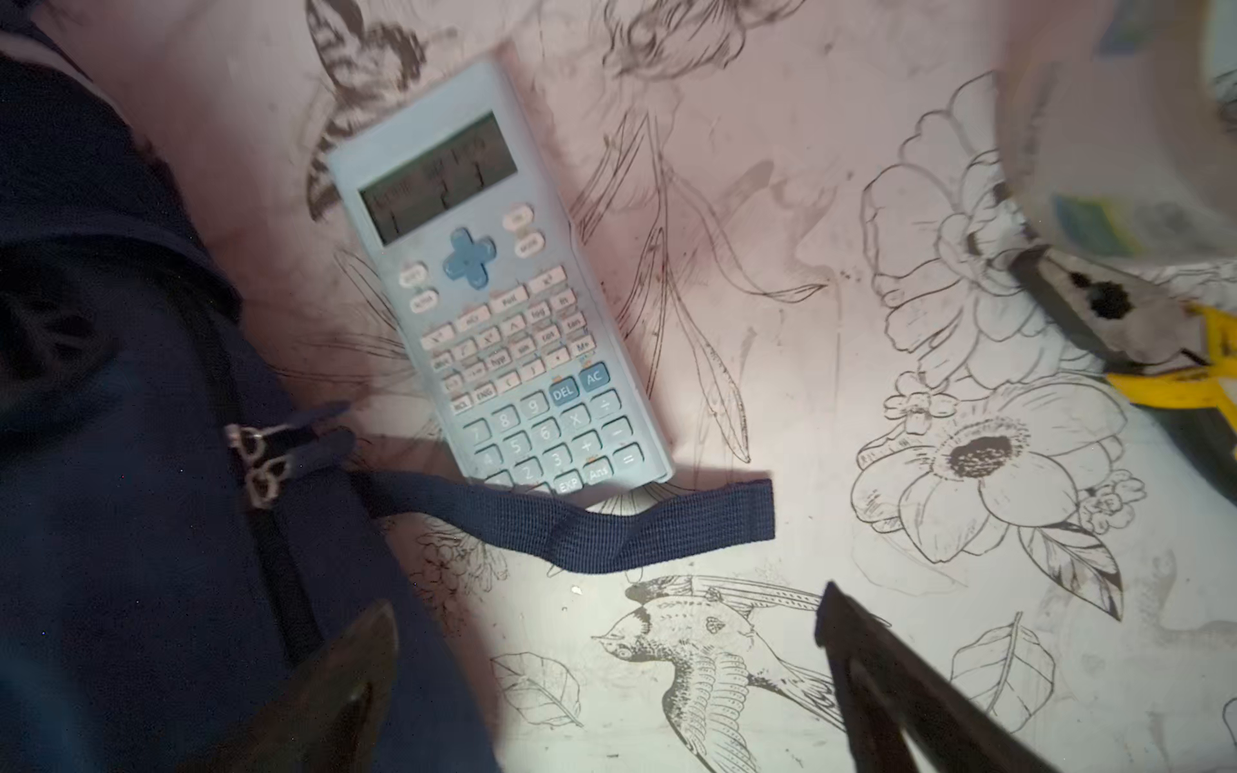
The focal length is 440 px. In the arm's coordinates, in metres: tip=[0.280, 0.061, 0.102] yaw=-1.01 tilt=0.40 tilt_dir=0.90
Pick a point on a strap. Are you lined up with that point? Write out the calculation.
Strap: pixel (590, 543)
Going straight down, the gripper lands at: (630, 496)
Error right in the picture: about -0.015 m
Error up in the picture: about -0.016 m
Picture right, in the arm's axes = (cos(yaw), sin(yaw)) = (cos(-1.01), sin(-1.01)) = (0.532, -0.847)
Picture up, in the arm's axes = (-sin(yaw), cos(yaw)) = (0.847, 0.532)
Move = error right * picture right + error up * picture up = -0.015 * (0.532, -0.847) + (-0.016) * (0.847, 0.532) = (-0.022, 0.004) m
Target = tip + move = (0.280, 0.061) + (-0.022, 0.004) = (0.258, 0.065) m
Length of the move = sqrt((-0.022)^2 + 0.004^2) = 0.022 m
Lined up (within 0.02 m)? 0.022 >= 0.02, so no
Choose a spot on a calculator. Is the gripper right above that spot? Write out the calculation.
Calculator: pixel (457, 213)
Going straight down, the gripper lands at: (630, 496)
Error right in the picture: about -0.067 m
Error up in the picture: about 0.102 m
Picture right, in the arm's axes = (cos(yaw), sin(yaw)) = (cos(-1.01), sin(-1.01)) = (0.532, -0.847)
Picture up, in the arm's axes = (-sin(yaw), cos(yaw)) = (0.847, 0.532)
Move = error right * picture right + error up * picture up = -0.067 * (0.532, -0.847) + 0.102 * (0.847, 0.532) = (0.051, 0.111) m
Target = tip + move = (0.280, 0.061) + (0.051, 0.111) = (0.331, 0.172) m
Length of the move = sqrt(0.051^2 + 0.111^2) = 0.122 m
Lined up (within 0.02 m)? 0.122 >= 0.02, so no
